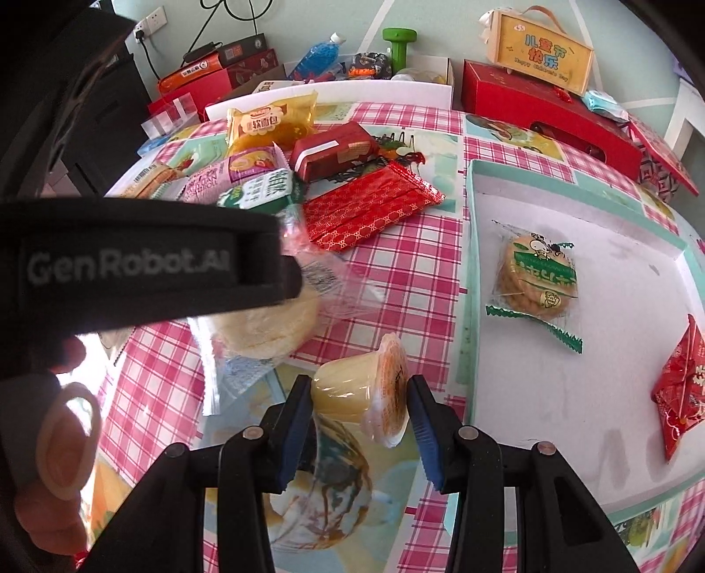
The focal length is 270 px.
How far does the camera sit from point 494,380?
125 mm

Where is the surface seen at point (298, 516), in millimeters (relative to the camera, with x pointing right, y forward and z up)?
(-29, 103, -101)

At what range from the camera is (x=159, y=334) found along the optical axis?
0.516 ft

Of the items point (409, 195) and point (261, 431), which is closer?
point (261, 431)

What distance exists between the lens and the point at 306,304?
4.66 inches

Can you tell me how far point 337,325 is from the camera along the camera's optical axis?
0.149 m

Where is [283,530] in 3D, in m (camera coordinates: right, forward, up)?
(-0.037, 0.099, -0.110)

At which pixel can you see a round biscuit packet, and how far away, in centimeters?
[535, 277], 12.4 centimeters

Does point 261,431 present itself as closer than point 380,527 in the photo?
Yes

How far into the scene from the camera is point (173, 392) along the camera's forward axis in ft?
0.450

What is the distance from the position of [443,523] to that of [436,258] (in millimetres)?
153

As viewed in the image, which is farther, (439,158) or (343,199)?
(439,158)

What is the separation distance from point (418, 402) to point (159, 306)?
89 mm

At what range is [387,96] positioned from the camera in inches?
10.81

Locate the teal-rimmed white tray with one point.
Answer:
(473,268)

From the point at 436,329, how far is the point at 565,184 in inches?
6.69

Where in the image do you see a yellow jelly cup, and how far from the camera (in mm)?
(353, 392), 100 mm

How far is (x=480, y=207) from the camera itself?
18.2cm

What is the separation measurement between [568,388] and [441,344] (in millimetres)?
82

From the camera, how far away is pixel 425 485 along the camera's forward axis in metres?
0.107

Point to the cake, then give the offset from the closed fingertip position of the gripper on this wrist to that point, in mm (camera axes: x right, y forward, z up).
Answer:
(273, 325), offset (-39, -11, 30)

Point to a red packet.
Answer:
(679, 387)
